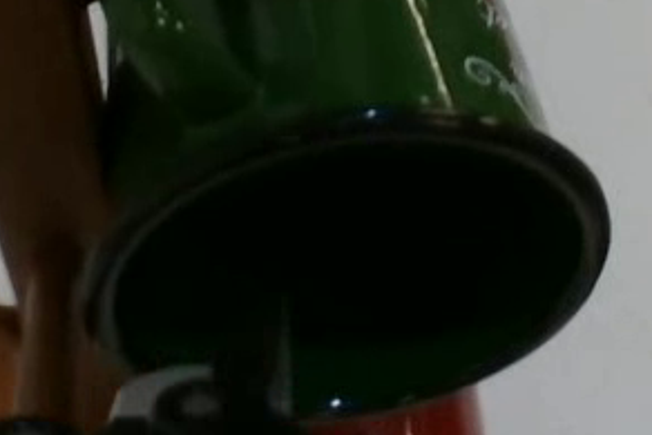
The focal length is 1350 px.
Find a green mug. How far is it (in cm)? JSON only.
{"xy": [318, 143], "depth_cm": 20.1}
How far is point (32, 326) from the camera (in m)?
0.242
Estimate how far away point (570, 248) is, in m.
0.234
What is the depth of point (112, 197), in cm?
22.6
